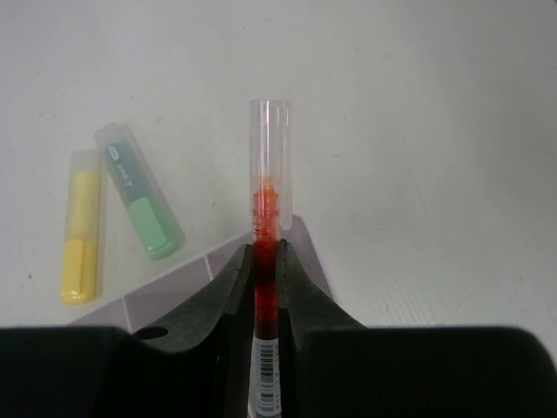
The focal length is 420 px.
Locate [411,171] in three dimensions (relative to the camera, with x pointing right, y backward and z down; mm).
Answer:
(102, -315, -29)

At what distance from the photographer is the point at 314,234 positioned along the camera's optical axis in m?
0.307

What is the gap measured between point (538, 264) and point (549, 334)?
47mm

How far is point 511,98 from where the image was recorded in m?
0.327

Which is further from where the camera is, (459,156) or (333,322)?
(459,156)

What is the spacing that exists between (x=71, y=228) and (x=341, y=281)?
0.201 meters

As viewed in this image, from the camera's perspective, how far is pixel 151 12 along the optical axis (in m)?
0.376

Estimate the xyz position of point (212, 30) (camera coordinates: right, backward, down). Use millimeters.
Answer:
(-58, -365, -159)

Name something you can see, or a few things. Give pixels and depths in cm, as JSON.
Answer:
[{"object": "held red pen", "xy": [268, 213], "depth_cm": 14.2}]

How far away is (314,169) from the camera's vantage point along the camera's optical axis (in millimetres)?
321

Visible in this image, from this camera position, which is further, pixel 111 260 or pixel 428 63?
pixel 428 63

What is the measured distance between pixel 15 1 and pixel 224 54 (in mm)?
217

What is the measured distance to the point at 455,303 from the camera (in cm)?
28.6

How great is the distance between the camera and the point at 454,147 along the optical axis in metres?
0.319

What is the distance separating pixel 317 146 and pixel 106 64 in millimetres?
201

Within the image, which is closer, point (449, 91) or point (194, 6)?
point (449, 91)

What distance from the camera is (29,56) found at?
0.371 meters

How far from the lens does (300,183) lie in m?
0.319
